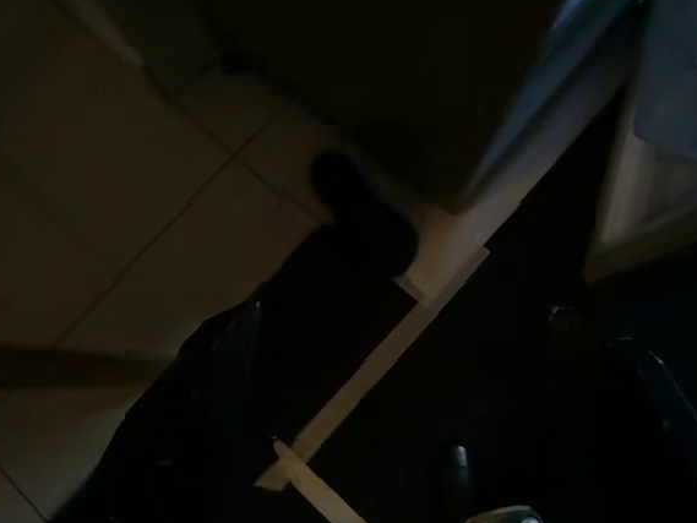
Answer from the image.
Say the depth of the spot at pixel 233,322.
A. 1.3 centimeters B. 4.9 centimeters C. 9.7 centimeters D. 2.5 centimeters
C. 9.7 centimeters

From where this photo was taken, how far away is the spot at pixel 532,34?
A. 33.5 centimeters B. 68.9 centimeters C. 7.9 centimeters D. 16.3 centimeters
A. 33.5 centimeters

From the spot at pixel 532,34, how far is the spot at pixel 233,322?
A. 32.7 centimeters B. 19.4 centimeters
A. 32.7 centimeters

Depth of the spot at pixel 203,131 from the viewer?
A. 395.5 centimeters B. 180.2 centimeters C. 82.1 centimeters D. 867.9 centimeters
C. 82.1 centimeters

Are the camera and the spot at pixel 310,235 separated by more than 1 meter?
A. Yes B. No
B. No

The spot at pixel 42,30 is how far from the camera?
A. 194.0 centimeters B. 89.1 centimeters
B. 89.1 centimeters

